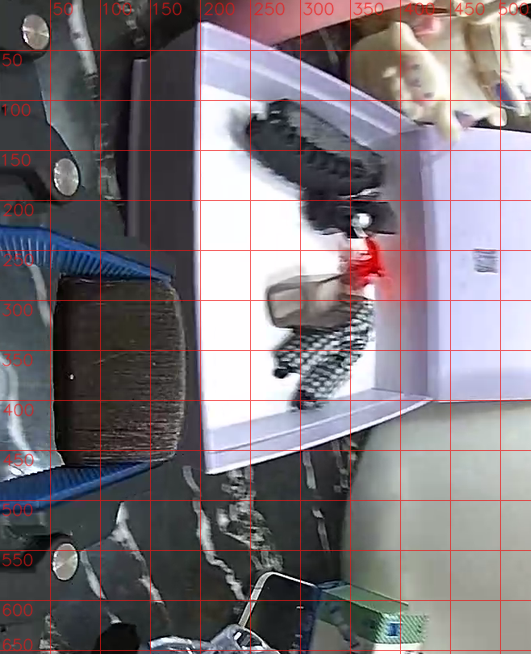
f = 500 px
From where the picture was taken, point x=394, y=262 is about 39 cm away.
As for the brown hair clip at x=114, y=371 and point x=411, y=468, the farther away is point x=411, y=468.
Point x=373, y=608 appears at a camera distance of 33 cm.
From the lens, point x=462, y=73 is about 31 cm away.
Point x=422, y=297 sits 37 cm from the camera.
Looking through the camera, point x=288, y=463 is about 34 cm away.
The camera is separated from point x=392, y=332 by 39 cm.
